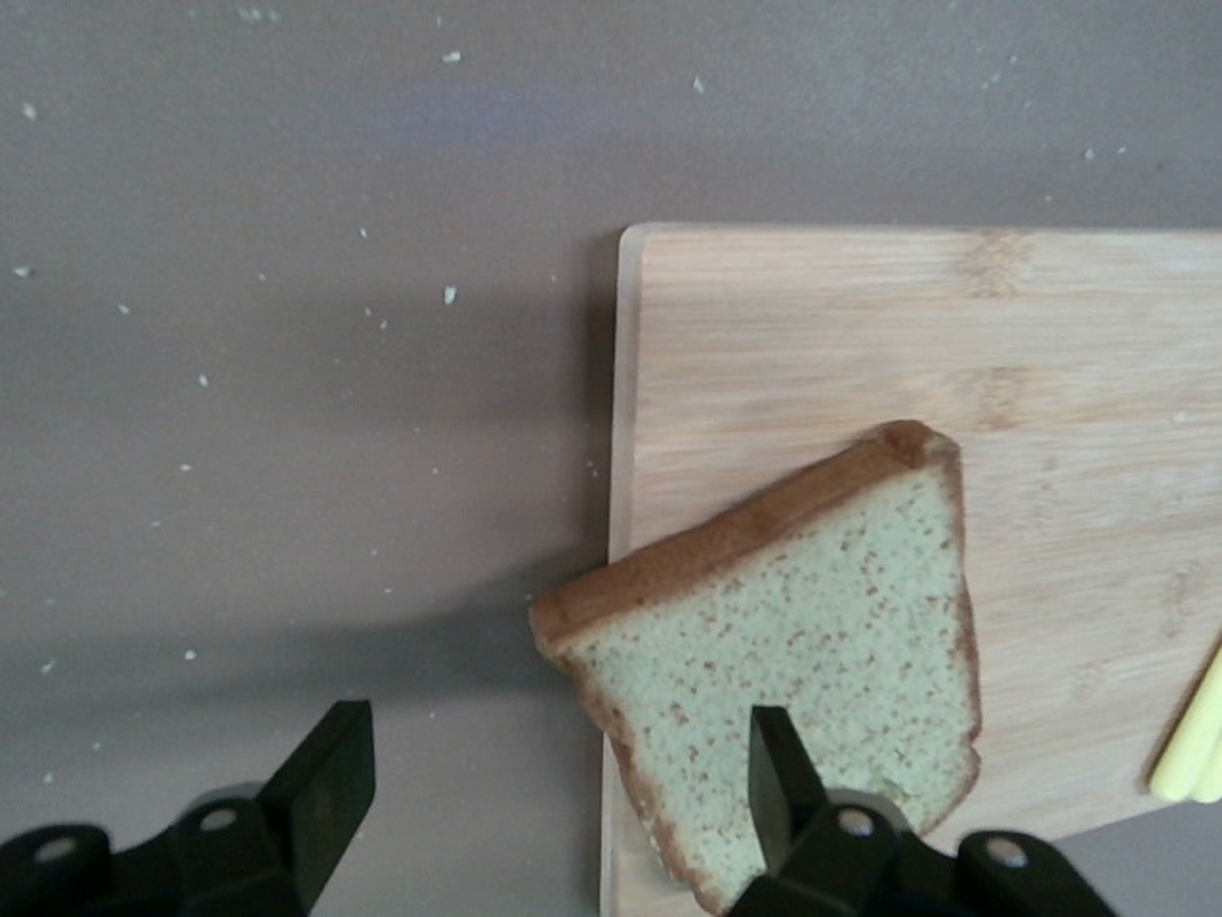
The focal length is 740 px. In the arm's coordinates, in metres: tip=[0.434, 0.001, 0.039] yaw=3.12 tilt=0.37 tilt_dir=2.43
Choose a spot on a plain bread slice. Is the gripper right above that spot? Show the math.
Plain bread slice: pixel (802, 681)
Where the gripper would land: (527, 622)
Gap right in the image ≈ 0.069 m
Gap up in the image ≈ -0.013 m
Image right, in the arm's axes = (cos(yaw), sin(yaw)) = (cos(3.12), sin(3.12)) = (-1.000, 0.022)
Image up, in the arm's axes = (-sin(yaw), cos(yaw)) = (-0.022, -1.000)
Move = gap right · image right + gap up · image up = 0.069 · (-1.000, 0.022) + (-0.013) · (-0.022, -1.000) = (-0.069, 0.015) m
New position = tip + move = (0.434, 0.001) + (-0.069, 0.015) = (0.365, 0.016) m
Distance to move = √((-0.069)² + 0.015²) = 0.071 m
Lined up (within 0.02 m)? 0.071 ≥ 0.02, so no
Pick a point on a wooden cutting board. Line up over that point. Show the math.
Wooden cutting board: pixel (1068, 423)
Where the gripper would land: (527, 622)
Gap right in the image ≈ 0.161 m
Gap up in the image ≈ 0.047 m
Image right, in the arm's axes = (cos(yaw), sin(yaw)) = (cos(3.12), sin(3.12)) = (-1.000, 0.022)
Image up, in the arm's axes = (-sin(yaw), cos(yaw)) = (-0.022, -1.000)
Move = gap right · image right + gap up · image up = 0.161 · (-1.000, 0.022) + 0.047 · (-0.022, -1.000) = (-0.162, -0.043) m
New position = tip + move = (0.434, 0.001) + (-0.162, -0.043) = (0.272, -0.042) m
Distance to move = √((-0.162)² + (-0.043)²) = 0.168 m
Lined up before moving (within 0.02 m)? 0.168 ≥ 0.02, so no
